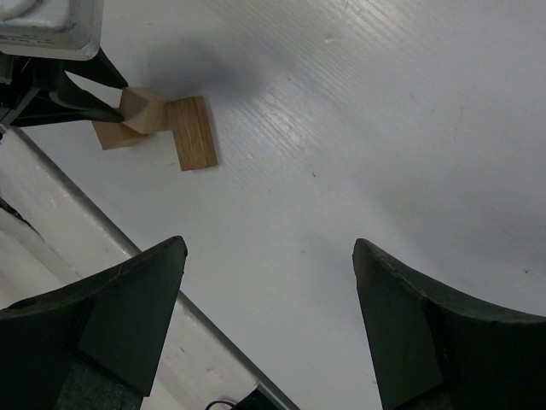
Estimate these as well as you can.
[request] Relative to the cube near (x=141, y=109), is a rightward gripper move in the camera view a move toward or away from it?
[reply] away from
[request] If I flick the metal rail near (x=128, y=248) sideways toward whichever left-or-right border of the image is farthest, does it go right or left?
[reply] right
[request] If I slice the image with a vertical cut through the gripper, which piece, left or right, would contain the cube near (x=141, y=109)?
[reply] left
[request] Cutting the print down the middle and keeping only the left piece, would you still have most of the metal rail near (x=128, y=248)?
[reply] yes
